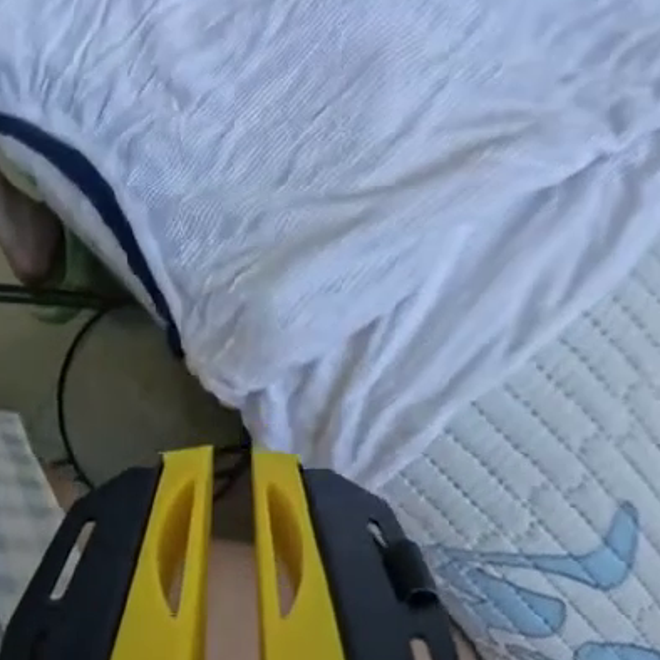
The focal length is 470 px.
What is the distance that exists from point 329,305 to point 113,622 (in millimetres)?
142

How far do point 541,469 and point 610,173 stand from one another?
11.9 centimetres

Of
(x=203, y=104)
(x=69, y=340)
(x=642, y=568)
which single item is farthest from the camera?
(x=69, y=340)

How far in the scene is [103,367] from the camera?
30.71 inches

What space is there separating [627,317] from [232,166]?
0.170m

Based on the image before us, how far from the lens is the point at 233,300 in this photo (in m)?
0.200

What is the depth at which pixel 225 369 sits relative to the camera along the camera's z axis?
201mm

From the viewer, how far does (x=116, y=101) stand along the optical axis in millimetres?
221

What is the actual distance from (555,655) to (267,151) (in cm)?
24.9

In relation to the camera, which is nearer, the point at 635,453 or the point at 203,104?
the point at 635,453

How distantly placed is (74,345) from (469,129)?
2.597 feet

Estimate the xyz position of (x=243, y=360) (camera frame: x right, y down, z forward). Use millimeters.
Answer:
(-36, 12, 196)

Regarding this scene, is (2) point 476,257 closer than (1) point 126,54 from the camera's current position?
Yes

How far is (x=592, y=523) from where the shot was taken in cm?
16.0

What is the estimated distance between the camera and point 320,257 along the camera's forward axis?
187 millimetres

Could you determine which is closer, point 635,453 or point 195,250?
point 635,453

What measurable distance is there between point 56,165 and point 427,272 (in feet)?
0.702

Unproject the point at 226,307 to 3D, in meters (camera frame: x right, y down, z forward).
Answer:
(-0.044, -0.011, 0.201)

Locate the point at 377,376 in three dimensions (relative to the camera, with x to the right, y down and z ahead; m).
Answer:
(0.018, 0.017, 0.181)

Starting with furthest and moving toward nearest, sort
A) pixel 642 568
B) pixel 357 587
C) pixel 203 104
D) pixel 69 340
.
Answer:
pixel 69 340 > pixel 203 104 > pixel 642 568 > pixel 357 587

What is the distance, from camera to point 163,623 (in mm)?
60

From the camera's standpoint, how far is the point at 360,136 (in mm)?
192

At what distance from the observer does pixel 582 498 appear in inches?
6.37
